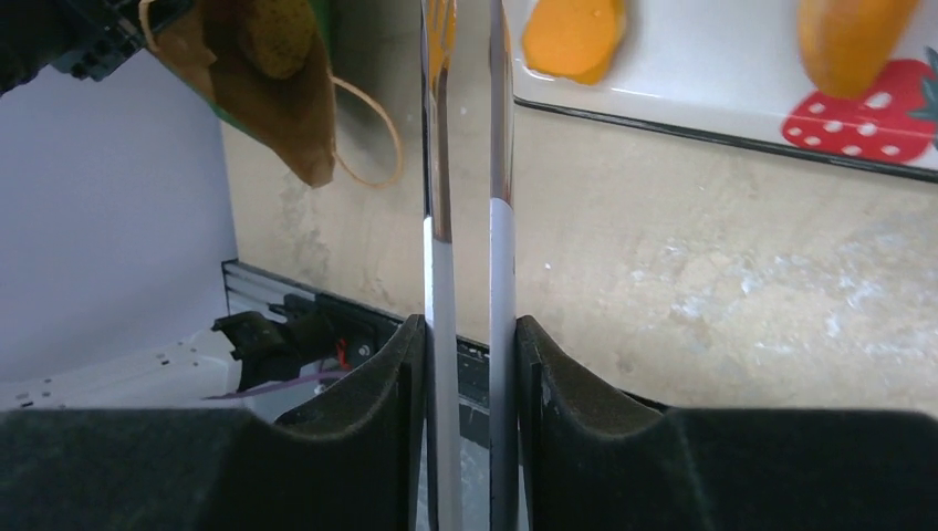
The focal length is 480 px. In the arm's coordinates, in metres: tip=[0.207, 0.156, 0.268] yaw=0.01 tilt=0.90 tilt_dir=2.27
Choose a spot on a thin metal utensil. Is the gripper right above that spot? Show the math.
Thin metal utensil: at (444, 467)
Going straight down, the gripper lands at: (699, 225)
Gap right in the image ≈ 0.019 m (measured parallel to the ground, though from here the point appears left of the landing spot)
Gap up in the image ≈ -0.024 m
Image right, in the arm's axes = (cos(yaw), sin(yaw)) = (cos(0.01), sin(0.01)) = (1.000, 0.010)
Image up, in the arm's axes = (-sin(yaw), cos(yaw)) = (-0.010, 1.000)
Move = gap right · image right + gap up · image up = 0.019 · (1.000, 0.010) + (-0.024) · (-0.010, 1.000) = (0.019, -0.024) m
Target = tip + move = (0.207, 0.156) + (0.019, -0.024) = (0.226, 0.132) m
Distance to move = √(0.019² + (-0.024)²) = 0.031 m
Lined up (within 0.02 m)? 0.031 ≥ 0.02, so no
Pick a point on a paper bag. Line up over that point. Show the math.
Paper bag: at (281, 110)
Going straight down, the gripper lands at: (699, 225)
Gap right in the image ≈ -0.348 m
Gap up in the image ≈ 0.091 m
Image right, in the arm's axes = (cos(yaw), sin(yaw)) = (cos(0.01), sin(0.01)) = (1.000, 0.010)
Image up, in the arm's axes = (-sin(yaw), cos(yaw)) = (-0.010, 1.000)
Move = gap right · image right + gap up · image up = -0.348 · (1.000, 0.010) + 0.091 · (-0.010, 1.000) = (-0.349, 0.088) m
Target = tip + move = (0.207, 0.156) + (-0.349, 0.088) = (-0.142, 0.244) m
Distance to move = √((-0.349)² + 0.088²) = 0.360 m
Lined up before the move (within 0.02 m)? 0.360 ≥ 0.02, so no
